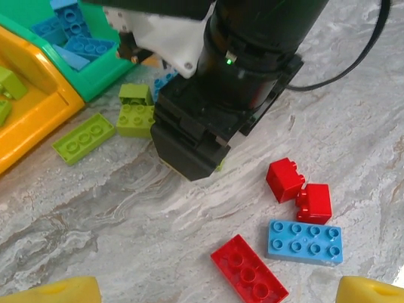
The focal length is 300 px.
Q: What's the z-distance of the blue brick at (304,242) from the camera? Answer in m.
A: 0.258 meters.
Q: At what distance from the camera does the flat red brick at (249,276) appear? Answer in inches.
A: 9.8 inches.
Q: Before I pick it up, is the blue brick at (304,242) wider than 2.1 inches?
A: No.
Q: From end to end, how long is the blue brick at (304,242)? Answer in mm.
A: 65 millimeters.
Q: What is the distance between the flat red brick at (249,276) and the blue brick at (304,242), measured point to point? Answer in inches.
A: 2.2 inches.
